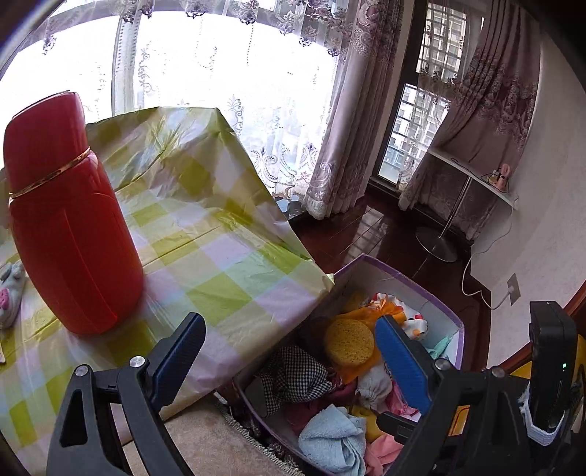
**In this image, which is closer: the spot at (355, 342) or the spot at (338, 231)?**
spot at (355, 342)

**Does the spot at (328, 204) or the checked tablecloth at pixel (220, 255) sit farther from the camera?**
spot at (328, 204)

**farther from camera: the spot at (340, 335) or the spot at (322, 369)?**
spot at (340, 335)

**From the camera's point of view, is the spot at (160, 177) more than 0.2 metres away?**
yes

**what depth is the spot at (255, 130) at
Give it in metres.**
0.852

